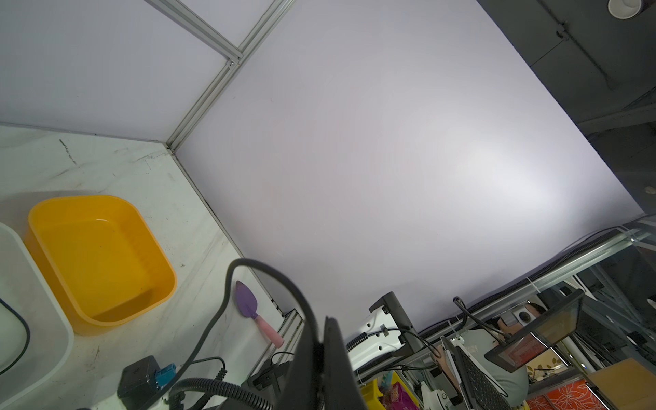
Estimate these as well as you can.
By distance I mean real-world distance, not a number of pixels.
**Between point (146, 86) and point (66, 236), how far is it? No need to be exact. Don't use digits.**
forty-one centimetres

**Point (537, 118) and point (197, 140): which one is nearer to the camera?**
point (537, 118)

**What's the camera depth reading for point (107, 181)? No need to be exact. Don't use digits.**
fifty-seven centimetres

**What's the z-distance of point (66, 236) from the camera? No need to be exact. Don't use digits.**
forty-four centimetres

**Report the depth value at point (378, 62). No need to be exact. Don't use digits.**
sixty-five centimetres

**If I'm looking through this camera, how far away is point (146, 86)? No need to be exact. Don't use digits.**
sixty-three centimetres

